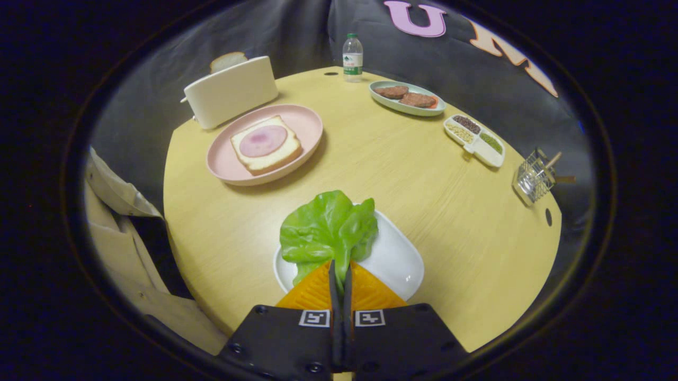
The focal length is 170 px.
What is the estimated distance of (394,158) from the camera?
27.2cm

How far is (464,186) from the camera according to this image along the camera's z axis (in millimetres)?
242

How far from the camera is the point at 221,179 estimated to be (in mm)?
205

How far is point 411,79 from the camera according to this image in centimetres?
48.6

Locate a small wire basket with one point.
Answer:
(534, 180)

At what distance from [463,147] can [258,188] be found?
1.284ft

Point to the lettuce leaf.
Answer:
(328, 230)

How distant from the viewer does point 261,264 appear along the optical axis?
176 millimetres

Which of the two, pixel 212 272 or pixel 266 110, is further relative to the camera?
pixel 266 110

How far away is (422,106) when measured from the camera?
13.38 inches

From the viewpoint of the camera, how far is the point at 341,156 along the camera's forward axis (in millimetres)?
271

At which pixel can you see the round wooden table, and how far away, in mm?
(371, 174), 253 mm

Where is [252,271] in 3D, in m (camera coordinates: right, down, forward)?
(-0.109, 0.103, 0.170)

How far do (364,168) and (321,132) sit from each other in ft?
0.308

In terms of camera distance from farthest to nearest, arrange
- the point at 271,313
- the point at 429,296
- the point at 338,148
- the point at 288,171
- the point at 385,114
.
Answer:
the point at 385,114 > the point at 338,148 > the point at 288,171 > the point at 429,296 > the point at 271,313

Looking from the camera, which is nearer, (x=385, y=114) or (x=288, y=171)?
(x=288, y=171)

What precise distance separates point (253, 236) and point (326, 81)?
579 millimetres

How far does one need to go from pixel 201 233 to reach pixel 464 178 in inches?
17.52

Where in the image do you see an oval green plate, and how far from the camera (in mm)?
(386, 103), 327 mm

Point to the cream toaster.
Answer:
(231,92)

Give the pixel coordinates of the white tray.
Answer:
(397,259)

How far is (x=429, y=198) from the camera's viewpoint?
23.2cm

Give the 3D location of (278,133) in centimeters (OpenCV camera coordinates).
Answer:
(-10.4, -11.8, 24.9)
